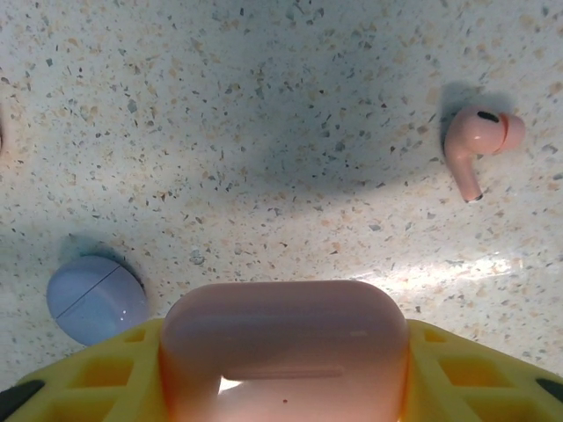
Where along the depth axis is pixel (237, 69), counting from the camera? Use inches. 5.0
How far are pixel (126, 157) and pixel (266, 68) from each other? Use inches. 2.9
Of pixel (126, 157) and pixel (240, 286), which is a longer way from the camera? pixel (126, 157)
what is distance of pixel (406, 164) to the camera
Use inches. 5.0
